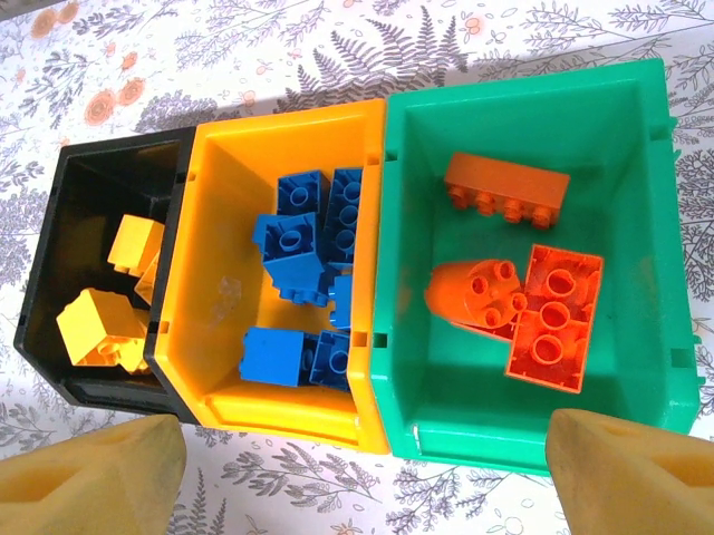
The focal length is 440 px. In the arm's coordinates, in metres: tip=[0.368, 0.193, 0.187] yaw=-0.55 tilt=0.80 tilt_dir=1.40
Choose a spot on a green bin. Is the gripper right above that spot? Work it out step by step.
Green bin: at (446, 379)
Spot straight below the gripper: (464, 411)
Offset right in the picture ≈ -0.012 m
Offset up in the picture ≈ 0.017 m
Picture right, in the arm's axes = (cos(yaw), sin(yaw)) = (cos(-0.55), sin(-0.55)) = (0.853, -0.523)
Picture up, in the arm's axes = (-sin(yaw), cos(yaw)) = (0.523, 0.853)
Move = offset right × picture right + offset up × picture up = -0.012 × (0.853, -0.523) + 0.017 × (0.523, 0.853) = (-0.001, 0.021) m
Target = tip + move = (0.368, 0.193) + (-0.001, 0.021) = (0.367, 0.214) m
Length of the move = √((-0.001)² + 0.021²) = 0.021 m
Lined up (within 0.02 m)? 0.021 ≥ 0.02, so no
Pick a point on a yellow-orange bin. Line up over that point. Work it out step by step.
Yellow-orange bin: at (212, 146)
Spot straight below the gripper: (464, 411)
Offset right in the picture ≈ -0.127 m
Offset up in the picture ≈ 0.153 m
Picture right, in the arm's axes = (cos(yaw), sin(yaw)) = (cos(-0.55), sin(-0.55)) = (0.853, -0.523)
Picture up, in the arm's axes = (-sin(yaw), cos(yaw)) = (0.523, 0.853)
Move = offset right × picture right + offset up × picture up = -0.127 × (0.853, -0.523) + 0.153 × (0.523, 0.853) = (-0.028, 0.197) m
Target = tip + move = (0.368, 0.193) + (-0.028, 0.197) = (0.340, 0.390) m
Length of the move = √((-0.028)² + 0.197²) = 0.199 m
Lined up before moving (within 0.02 m)? 0.199 ≥ 0.02, so no
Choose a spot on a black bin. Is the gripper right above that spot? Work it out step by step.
Black bin: at (67, 188)
Spot straight below the gripper: (464, 411)
Offset right in the picture ≈ -0.250 m
Offset up in the picture ≈ 0.150 m
Picture right, in the arm's axes = (cos(yaw), sin(yaw)) = (cos(-0.55), sin(-0.55)) = (0.853, -0.523)
Picture up, in the arm's axes = (-sin(yaw), cos(yaw)) = (0.523, 0.853)
Move = offset right × picture right + offset up × picture up = -0.250 × (0.853, -0.523) + 0.150 × (0.523, 0.853) = (-0.135, 0.259) m
Target = tip + move = (0.368, 0.193) + (-0.135, 0.259) = (0.233, 0.452) m
Length of the move = √((-0.135)² + 0.259²) = 0.292 m
Lined up (within 0.02 m)? 0.292 ≥ 0.02, so no
